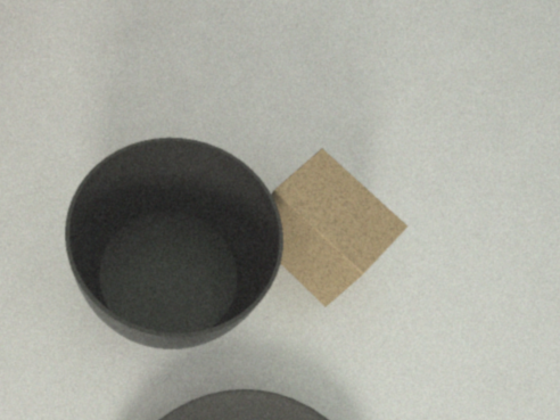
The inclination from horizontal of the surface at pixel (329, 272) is 90°.
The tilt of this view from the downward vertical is 30°.
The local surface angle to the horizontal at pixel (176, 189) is 76°.
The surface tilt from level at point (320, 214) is 0°.
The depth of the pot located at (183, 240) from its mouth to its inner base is 7.6 centimeters.
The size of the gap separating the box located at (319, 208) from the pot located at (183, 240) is 0.8 centimeters.
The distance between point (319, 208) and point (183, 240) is 10.4 centimeters.
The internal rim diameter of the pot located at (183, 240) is 12.1 centimeters.
